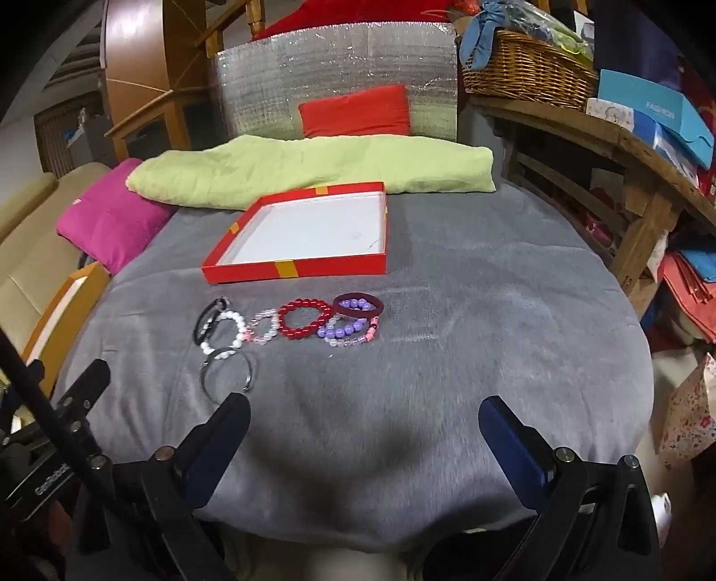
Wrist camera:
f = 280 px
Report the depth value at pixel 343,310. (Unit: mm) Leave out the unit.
269
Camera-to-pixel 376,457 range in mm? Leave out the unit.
199
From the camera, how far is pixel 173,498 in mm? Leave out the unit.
44
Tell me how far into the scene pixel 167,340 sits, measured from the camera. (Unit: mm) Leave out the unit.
291
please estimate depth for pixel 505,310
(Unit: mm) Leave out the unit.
282
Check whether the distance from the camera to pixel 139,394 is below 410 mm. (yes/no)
yes
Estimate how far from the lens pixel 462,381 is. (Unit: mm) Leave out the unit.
233
